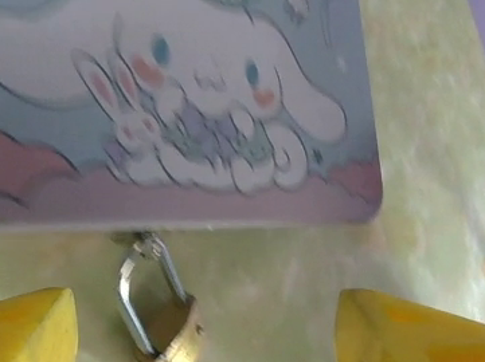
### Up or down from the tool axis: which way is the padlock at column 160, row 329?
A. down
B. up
A

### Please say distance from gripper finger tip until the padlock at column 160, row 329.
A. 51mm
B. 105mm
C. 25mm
B

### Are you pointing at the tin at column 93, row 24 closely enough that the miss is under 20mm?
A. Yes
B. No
B

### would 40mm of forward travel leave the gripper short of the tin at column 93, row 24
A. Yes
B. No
A

